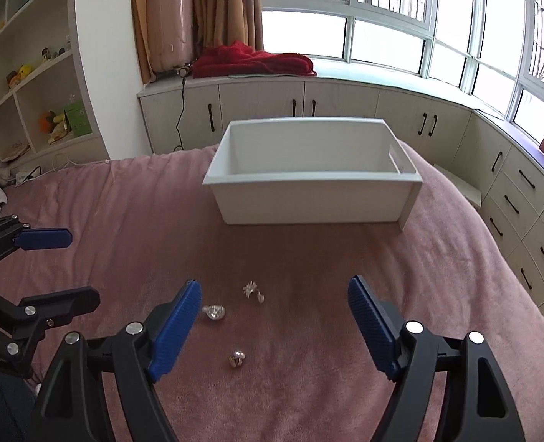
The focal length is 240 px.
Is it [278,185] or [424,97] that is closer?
[278,185]

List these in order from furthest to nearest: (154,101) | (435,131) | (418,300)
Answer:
(435,131) > (154,101) > (418,300)

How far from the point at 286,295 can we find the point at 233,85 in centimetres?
85.1

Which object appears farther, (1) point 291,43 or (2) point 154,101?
(1) point 291,43

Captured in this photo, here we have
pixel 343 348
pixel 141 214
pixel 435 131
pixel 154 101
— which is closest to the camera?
pixel 343 348

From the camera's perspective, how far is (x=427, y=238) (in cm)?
30.8

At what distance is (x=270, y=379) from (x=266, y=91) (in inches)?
37.45

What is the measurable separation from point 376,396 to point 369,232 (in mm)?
232

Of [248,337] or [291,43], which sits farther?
[291,43]

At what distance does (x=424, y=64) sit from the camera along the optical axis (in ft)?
4.014

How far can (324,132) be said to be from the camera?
0.398 meters

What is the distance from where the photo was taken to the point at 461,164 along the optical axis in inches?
42.68

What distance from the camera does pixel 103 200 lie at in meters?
0.418

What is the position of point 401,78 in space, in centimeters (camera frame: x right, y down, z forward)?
(77.4, -85.3, 106.6)

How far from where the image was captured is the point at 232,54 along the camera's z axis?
0.824 meters

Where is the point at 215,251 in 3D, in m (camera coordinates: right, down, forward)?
(-0.081, 0.043, 0.330)

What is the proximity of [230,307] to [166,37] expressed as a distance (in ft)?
3.732

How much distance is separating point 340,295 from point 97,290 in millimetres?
353

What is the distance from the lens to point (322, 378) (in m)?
0.204

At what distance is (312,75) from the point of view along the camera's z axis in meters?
0.828

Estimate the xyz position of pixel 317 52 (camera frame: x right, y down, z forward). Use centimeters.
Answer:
(29.9, -112.6, 126.1)

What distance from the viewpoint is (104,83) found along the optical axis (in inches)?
20.78

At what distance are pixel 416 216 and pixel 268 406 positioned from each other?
348 mm
